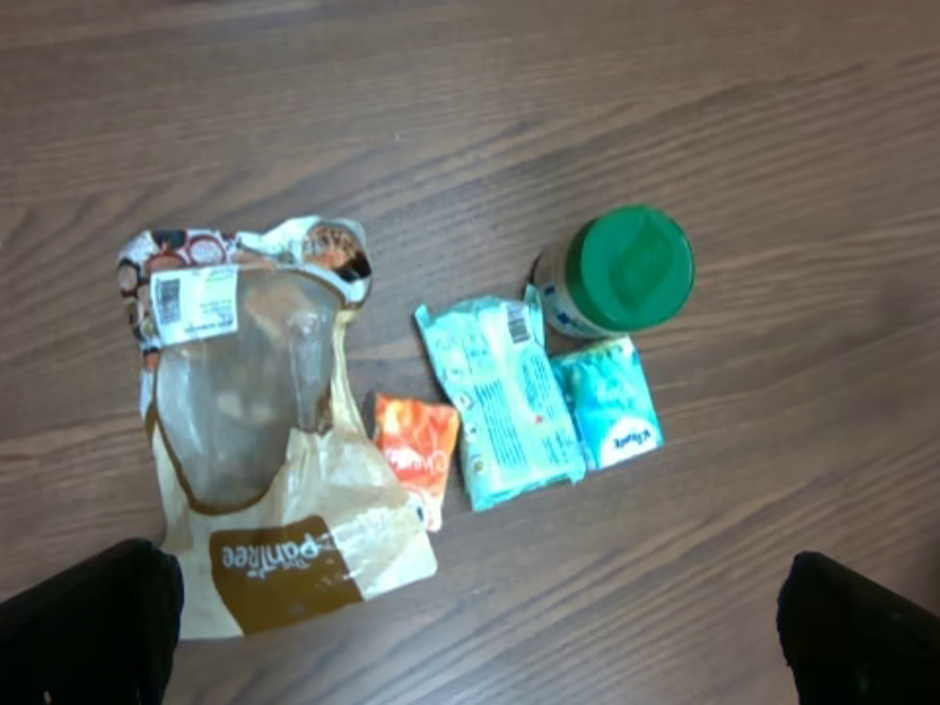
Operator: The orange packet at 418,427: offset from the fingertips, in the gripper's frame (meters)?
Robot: Left: 0.032 meters / down: 0.125 meters / forward: 0.237 meters.
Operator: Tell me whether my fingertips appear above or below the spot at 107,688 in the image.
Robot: Above.
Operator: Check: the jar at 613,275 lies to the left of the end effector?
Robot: No.
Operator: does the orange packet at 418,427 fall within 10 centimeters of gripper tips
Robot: No.
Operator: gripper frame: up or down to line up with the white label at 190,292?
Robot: Down.
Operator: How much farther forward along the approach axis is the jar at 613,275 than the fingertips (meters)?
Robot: 0.245 meters.
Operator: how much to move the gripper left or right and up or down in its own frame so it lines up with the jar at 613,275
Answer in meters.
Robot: Right: 0.073 meters / down: 0.036 meters.
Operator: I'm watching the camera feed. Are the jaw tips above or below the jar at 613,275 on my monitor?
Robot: Below.
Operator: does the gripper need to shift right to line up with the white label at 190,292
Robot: No.
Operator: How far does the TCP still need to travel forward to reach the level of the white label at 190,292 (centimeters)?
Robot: 24.5 centimeters.
